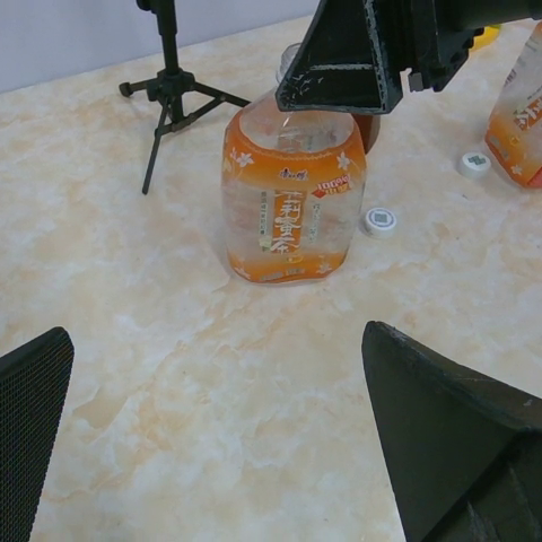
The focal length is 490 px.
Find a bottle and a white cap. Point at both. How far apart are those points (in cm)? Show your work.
Bottle: at (295, 157), depth: about 31.4 cm
White cap: at (377, 219), depth: about 46.4 cm
Difference across the image: about 10.5 cm
Depth difference = 46.4 - 31.4 = 15.0 cm
Distance = sqrt(difference across the image^2 + depth difference^2) = sqrt(10.5^2 + 15.0^2) = 18.3 cm
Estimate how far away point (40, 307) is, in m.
0.424
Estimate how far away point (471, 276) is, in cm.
43.3
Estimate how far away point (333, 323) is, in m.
0.408
